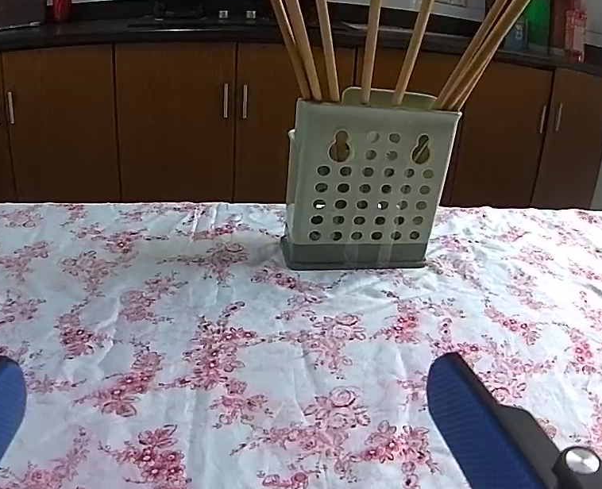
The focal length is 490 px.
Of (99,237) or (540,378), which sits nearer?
(540,378)

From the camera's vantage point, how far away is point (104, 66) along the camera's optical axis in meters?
1.33

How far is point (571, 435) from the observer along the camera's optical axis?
0.26 meters

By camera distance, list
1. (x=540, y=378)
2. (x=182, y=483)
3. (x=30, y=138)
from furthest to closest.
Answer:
1. (x=30, y=138)
2. (x=540, y=378)
3. (x=182, y=483)

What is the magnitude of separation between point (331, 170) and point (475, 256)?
0.19m

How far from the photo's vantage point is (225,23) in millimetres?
1411

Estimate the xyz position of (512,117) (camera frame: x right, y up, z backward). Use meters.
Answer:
(0.791, 0.450, -1.639)

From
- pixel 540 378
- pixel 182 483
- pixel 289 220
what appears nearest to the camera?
pixel 182 483

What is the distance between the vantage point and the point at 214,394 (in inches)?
10.73

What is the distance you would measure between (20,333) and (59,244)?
0.13 meters

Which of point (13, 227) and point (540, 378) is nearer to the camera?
point (540, 378)

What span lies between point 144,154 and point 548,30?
177.4 centimetres

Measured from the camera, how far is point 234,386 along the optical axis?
0.28 m

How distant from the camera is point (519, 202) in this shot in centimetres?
181.2

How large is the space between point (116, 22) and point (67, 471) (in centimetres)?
171.2

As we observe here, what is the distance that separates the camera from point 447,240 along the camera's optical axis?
48.7cm

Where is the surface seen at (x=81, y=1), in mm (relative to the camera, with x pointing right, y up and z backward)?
(-878, 1007, -1685)

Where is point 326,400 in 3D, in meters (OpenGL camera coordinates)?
(0.017, -0.092, -0.278)

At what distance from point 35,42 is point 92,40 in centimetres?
19.0

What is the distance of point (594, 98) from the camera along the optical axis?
1659 millimetres

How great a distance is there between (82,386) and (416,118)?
0.30 m

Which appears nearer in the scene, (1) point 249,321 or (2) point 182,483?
(2) point 182,483

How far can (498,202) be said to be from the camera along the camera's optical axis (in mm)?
1796
